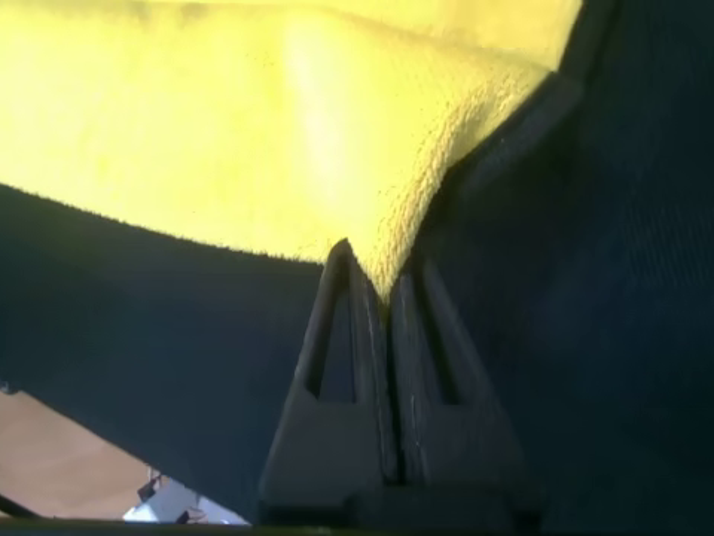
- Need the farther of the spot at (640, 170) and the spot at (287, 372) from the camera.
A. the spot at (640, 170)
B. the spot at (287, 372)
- B
